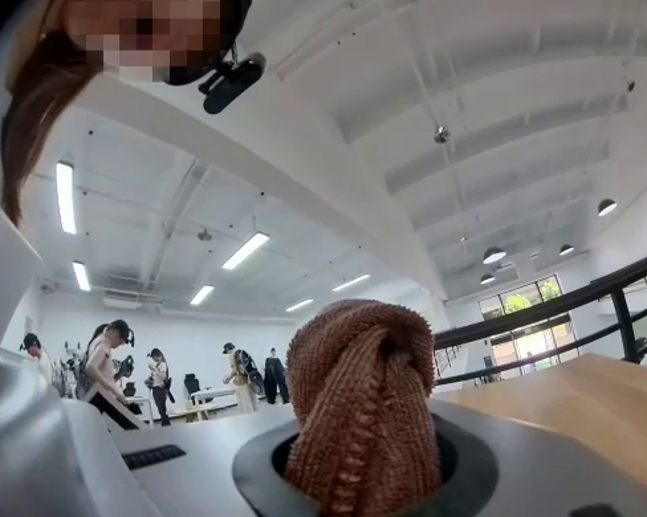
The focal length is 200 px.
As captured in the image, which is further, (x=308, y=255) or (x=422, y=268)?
(x=308, y=255)

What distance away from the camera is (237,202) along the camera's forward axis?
144.00 inches

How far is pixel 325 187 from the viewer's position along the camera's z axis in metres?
1.766

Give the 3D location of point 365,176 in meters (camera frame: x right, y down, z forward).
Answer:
(0.578, -1.222, 2.890)

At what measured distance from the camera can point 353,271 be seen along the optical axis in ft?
22.260

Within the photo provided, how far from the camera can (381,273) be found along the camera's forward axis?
6.371m

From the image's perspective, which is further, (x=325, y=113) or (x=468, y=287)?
(x=468, y=287)

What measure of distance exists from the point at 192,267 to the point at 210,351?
2.923 meters

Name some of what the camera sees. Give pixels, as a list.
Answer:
- cloth (362,401)

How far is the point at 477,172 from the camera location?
3240 millimetres

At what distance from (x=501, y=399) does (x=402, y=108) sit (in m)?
3.162

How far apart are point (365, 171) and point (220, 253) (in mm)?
3860

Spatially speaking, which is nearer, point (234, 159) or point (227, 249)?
point (234, 159)

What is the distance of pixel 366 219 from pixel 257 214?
251.3 cm

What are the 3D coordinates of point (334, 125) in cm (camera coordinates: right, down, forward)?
(8.8, -184.9, 261.6)

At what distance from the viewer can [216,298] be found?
6.717 m

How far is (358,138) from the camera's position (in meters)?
2.647

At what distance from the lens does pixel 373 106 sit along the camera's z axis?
2.373m
